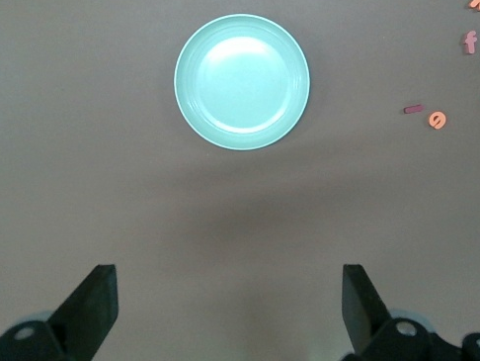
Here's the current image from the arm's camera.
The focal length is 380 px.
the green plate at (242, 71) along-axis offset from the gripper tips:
0.42 meters.
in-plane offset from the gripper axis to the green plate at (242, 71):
Left: 0.01 meters; up: 0.11 meters.
